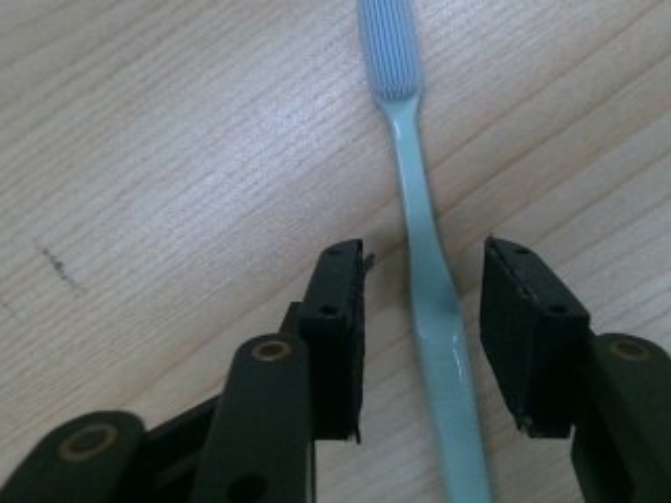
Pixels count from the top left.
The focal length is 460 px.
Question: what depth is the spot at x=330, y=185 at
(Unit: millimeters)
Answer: About 116 millimeters

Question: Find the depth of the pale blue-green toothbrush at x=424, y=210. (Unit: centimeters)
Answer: About 11.0 centimeters

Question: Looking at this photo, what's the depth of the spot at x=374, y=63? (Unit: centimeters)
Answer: About 9.9 centimeters

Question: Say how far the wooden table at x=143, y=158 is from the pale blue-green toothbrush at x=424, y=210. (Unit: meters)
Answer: About 0.073 meters

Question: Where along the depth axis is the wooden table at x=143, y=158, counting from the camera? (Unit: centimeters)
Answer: About 12.2 centimeters

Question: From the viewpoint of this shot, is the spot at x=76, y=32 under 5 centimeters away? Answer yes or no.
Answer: No

